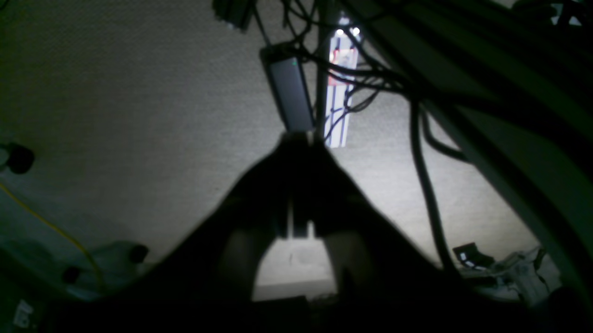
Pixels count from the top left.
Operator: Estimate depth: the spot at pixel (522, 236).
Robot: 128.3 cm.
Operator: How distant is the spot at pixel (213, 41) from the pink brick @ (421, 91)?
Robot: I'd need a view that shows the pink brick, and this one doesn't.
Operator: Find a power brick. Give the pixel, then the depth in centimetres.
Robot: (289, 93), 58.8 cm
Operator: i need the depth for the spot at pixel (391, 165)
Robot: Roughly 85.5 cm from the viewpoint.
